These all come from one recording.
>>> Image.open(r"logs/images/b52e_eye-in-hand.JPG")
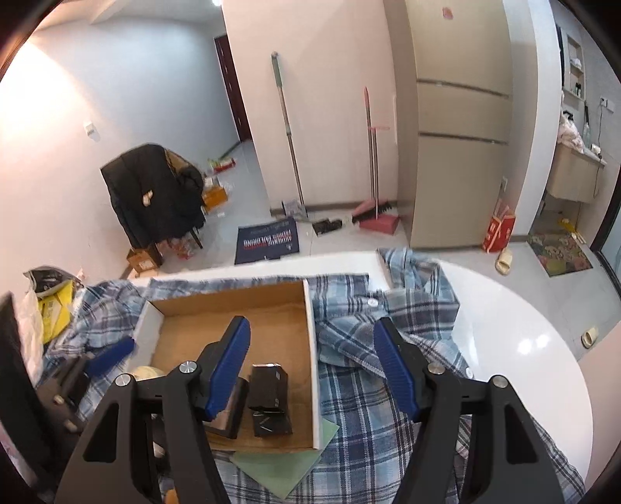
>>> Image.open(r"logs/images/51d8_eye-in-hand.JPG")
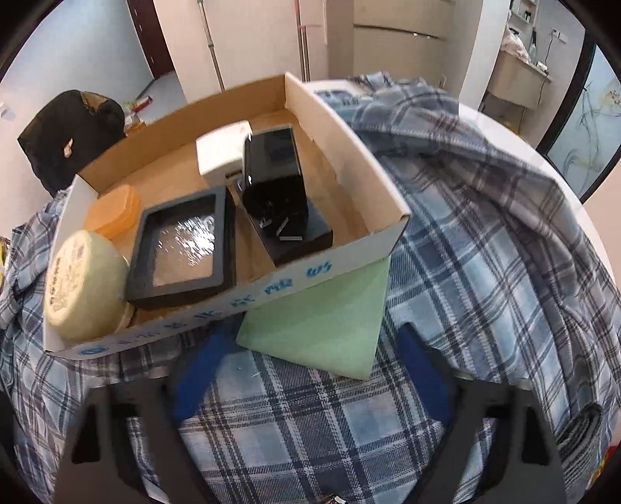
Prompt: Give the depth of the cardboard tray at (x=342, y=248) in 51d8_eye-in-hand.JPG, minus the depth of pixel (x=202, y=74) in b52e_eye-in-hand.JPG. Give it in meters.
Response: -2.384 meters.

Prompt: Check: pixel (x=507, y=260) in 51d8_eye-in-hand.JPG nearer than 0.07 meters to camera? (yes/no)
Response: No.

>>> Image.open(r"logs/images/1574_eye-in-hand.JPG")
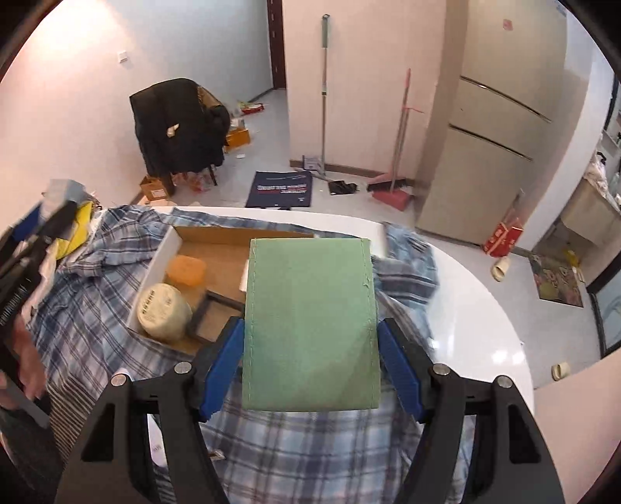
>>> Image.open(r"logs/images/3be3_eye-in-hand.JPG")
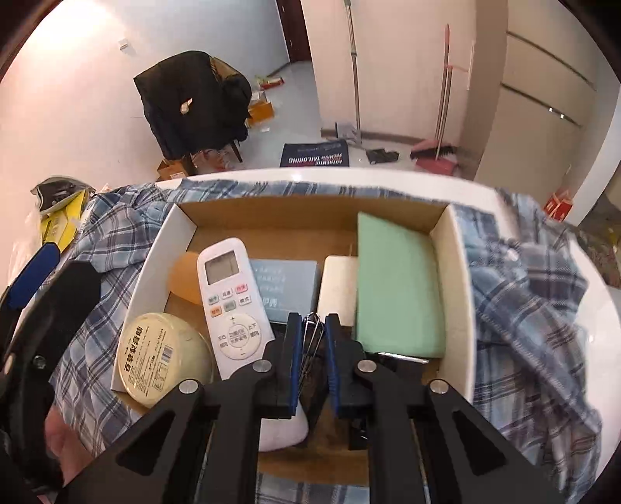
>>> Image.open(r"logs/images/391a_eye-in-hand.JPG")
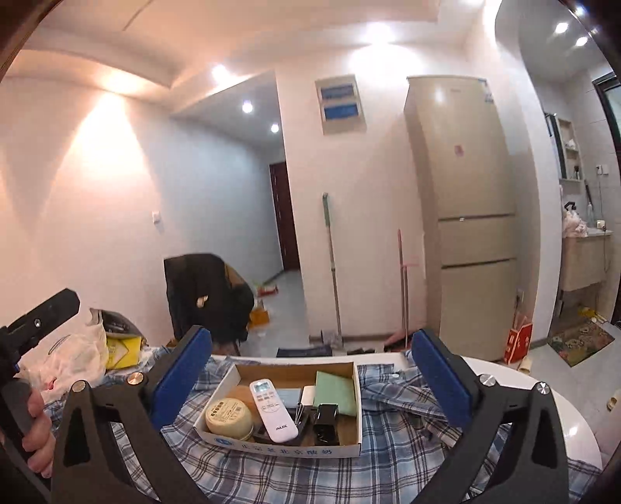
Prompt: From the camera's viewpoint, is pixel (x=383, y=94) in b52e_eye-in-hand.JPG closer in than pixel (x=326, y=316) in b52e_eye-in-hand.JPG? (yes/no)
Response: No.

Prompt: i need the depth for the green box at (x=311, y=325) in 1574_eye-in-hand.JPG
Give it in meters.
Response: 0.117 meters.

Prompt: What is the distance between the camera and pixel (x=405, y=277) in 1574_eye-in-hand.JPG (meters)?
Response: 0.298 meters.

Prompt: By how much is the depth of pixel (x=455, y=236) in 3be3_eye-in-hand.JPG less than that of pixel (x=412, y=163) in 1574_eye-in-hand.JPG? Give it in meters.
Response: 1.314 meters.

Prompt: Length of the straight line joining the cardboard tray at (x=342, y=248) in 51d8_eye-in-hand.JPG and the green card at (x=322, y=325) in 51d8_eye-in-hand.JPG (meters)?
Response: 0.042 meters.

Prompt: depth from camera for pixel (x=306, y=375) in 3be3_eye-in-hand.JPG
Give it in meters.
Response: 0.134 meters.

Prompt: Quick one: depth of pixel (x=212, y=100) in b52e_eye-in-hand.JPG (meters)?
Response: 2.864 meters.

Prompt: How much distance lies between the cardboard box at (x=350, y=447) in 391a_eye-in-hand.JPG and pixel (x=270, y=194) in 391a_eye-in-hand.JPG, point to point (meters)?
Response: 4.560 meters.

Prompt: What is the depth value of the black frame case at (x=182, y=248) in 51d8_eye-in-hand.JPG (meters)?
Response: 0.140 meters.

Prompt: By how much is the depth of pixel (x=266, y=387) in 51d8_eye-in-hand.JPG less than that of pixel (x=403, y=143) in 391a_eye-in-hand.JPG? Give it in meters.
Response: 1.364 meters.

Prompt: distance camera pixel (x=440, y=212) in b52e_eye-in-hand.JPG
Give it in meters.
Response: 1.131 meters.

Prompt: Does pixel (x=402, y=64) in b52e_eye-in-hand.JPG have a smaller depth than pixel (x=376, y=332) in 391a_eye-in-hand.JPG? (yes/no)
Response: Yes.

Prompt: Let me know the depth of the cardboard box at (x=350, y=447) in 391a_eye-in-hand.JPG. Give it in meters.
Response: 0.224 meters.

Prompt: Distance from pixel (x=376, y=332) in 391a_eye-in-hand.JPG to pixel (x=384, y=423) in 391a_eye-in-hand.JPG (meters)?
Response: 1.595 meters.

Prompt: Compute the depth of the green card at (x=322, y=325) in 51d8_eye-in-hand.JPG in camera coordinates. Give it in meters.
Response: 0.114 meters.

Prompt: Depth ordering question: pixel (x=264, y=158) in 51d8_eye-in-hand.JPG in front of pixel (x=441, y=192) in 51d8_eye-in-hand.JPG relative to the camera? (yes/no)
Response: Yes.

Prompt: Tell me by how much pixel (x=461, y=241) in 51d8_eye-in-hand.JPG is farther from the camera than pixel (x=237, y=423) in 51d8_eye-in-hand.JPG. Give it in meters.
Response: 0.039 meters.

